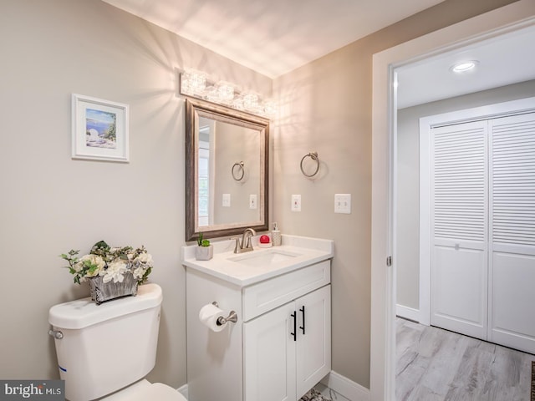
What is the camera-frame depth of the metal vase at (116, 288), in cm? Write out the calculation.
Edge pixels: (90, 293), (138, 282)
Physical size across the line of sight ≈ 22.2 cm
Size in the image = sqrt((138 - 90)^2 + (293 - 282)^2) = 49 px
Focal length ≈ 270 px
Depth = focal length * physical size / size in the image = 270 * 22.2 / 49 = 122.3 cm
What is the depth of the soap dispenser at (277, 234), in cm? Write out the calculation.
Edge pixels: (275, 222), (277, 246)
Physical size across the line of sight ≈ 19.0 cm
Size in the image = sqrt((277 - 275)^2 + (246 - 222)^2) = 24 px
Depth = focal length * physical size / size in the image = 270 * 19.0 / 24 = 213.8 cm
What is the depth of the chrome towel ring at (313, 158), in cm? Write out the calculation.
Edge pixels: (310, 152), (309, 178)
Physical size across the line of sight ≈ 19.0 cm
Size in the image = sqrt((310 - 309)^2 + (178 - 152)^2) = 26 px
Depth = focal length * physical size / size in the image = 270 * 19.0 / 26 = 197.3 cm
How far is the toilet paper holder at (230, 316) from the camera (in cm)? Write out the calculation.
Edge pixels: (211, 302), (236, 322)
Physical size across the line of sight ≈ 15.2 cm
Size in the image = sqrt((236 - 211)^2 + (322 - 302)^2) = 32 px
Depth = focal length * physical size / size in the image = 270 * 15.2 / 32 = 128.2 cm
